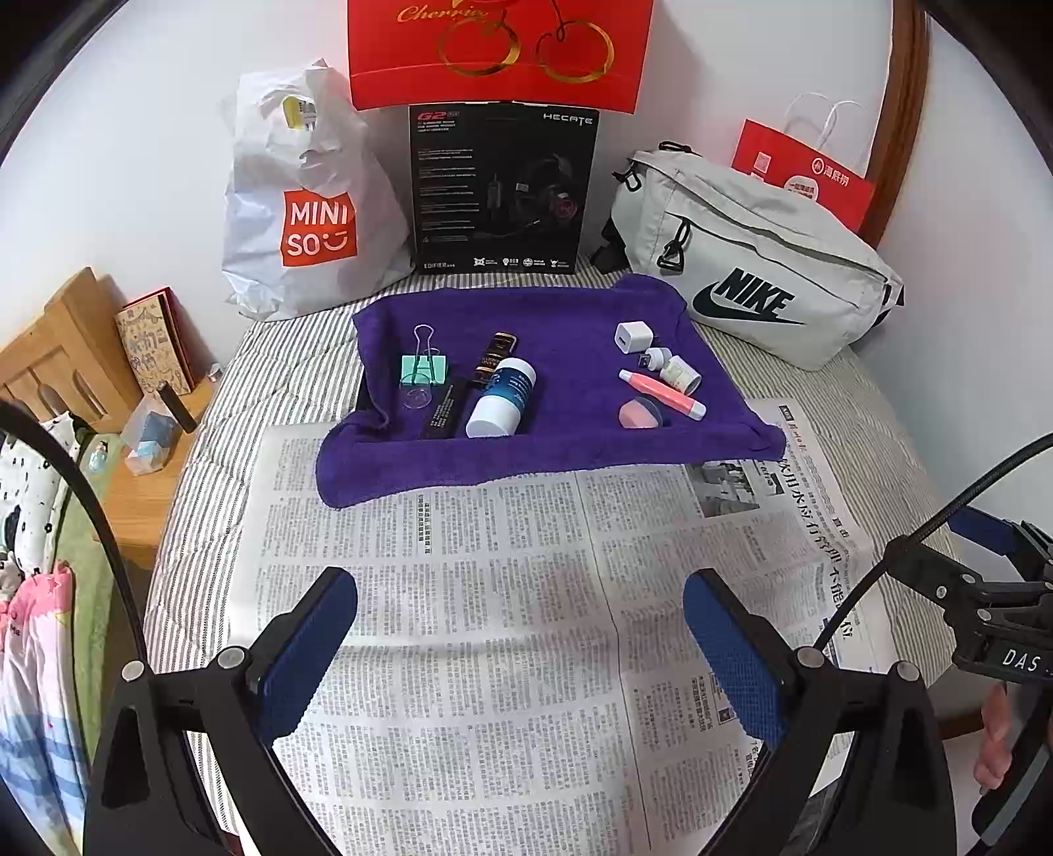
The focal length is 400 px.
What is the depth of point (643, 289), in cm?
42.7
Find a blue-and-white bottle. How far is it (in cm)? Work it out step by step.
Position in the image: (501, 396)
Opposite edges: (483, 392), (524, 412)
Size in pixels = sqrt((524 - 483)**2 + (412 - 392)**2) = 46 px
Physical size ~ 3.5 cm
Depth = focal length * physical size / size in pixels = 400 * 3.5 / 46 = 30.4 cm
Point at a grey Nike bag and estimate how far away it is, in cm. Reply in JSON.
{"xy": [751, 270], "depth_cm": 37.4}
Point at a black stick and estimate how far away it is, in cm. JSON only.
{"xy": [446, 409], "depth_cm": 32.8}
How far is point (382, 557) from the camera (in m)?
0.265
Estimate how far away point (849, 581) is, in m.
0.256
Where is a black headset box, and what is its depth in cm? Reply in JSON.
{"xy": [503, 187], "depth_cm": 39.6}
